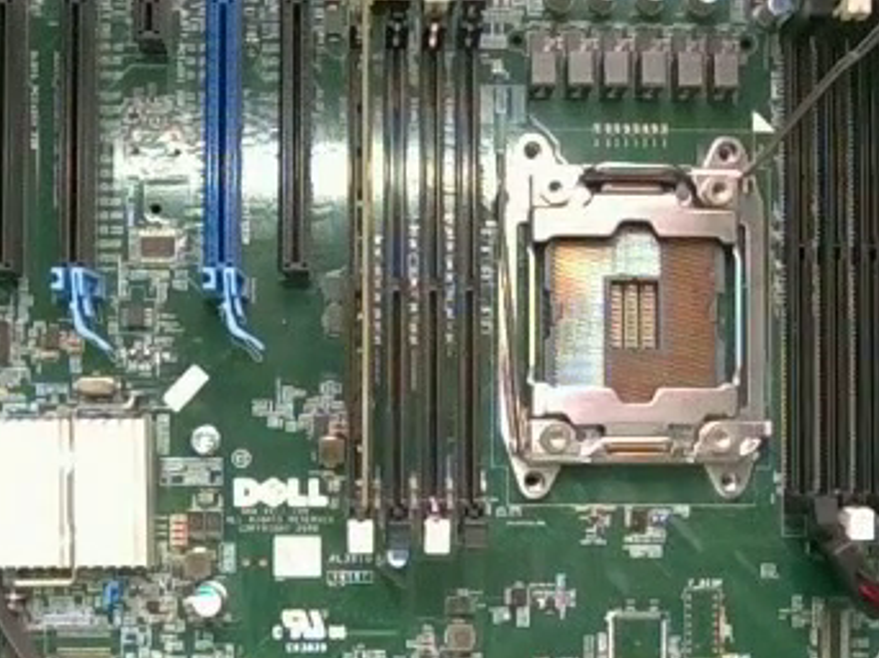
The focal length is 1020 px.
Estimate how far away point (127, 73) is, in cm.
29.0
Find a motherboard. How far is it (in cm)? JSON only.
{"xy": [435, 350], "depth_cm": 28.7}
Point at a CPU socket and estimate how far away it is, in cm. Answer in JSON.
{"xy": [630, 268], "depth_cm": 28.8}
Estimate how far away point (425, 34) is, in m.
0.28
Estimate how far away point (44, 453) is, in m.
0.28
